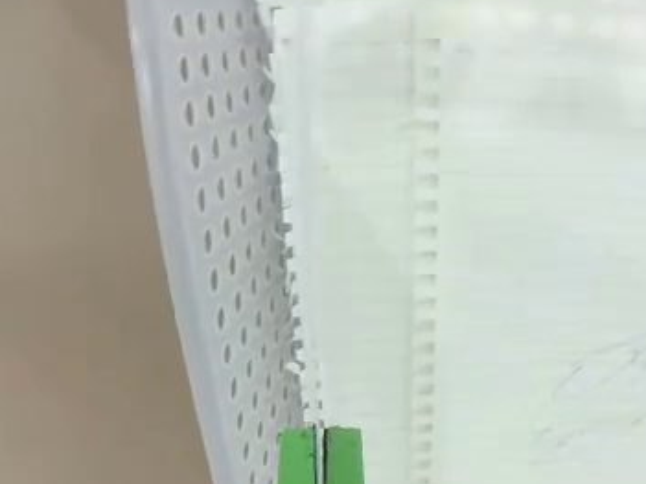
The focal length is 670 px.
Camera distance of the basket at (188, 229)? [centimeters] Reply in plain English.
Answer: The basket at (188, 229) appears at a camera distance of 17.5 centimeters.
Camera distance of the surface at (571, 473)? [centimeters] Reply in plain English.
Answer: The surface at (571, 473) appears at a camera distance of 24.3 centimeters.
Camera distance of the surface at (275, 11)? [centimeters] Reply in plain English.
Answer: The surface at (275, 11) appears at a camera distance of 20.4 centimeters.
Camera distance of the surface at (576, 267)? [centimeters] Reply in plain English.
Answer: The surface at (576, 267) appears at a camera distance of 21.6 centimeters.
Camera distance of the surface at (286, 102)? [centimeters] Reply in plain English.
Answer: The surface at (286, 102) appears at a camera distance of 21.4 centimeters.
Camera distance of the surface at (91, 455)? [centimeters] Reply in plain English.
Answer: The surface at (91, 455) appears at a camera distance of 31.4 centimeters.
